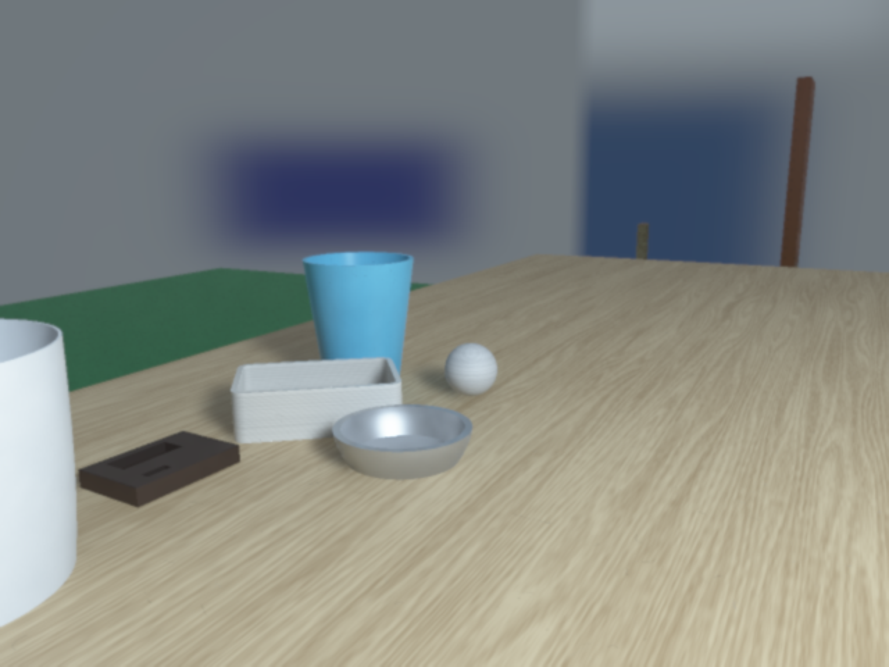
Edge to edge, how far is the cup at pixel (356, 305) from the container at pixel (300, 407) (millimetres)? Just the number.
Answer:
22
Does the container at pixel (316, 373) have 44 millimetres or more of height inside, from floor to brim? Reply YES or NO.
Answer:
NO.
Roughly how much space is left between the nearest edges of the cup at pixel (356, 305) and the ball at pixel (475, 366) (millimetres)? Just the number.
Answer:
43
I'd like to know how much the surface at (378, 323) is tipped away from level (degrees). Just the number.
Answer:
82
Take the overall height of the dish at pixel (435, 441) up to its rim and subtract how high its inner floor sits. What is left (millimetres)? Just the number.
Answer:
17
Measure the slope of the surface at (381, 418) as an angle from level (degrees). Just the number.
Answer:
73
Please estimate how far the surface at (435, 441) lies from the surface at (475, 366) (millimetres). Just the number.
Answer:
94
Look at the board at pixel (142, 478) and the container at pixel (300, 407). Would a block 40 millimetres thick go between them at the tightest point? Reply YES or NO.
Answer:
NO.
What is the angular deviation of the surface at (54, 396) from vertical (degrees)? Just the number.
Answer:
0
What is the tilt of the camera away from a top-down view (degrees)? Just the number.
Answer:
77
